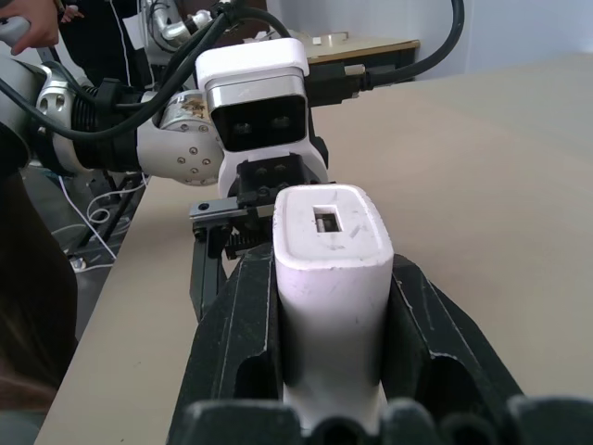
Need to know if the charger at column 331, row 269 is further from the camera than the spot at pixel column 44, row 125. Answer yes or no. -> no
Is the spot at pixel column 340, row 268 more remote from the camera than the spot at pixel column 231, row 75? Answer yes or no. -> no
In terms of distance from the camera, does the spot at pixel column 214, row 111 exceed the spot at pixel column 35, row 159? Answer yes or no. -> no
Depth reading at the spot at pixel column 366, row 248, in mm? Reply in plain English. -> Roughly 69 mm from the viewpoint.
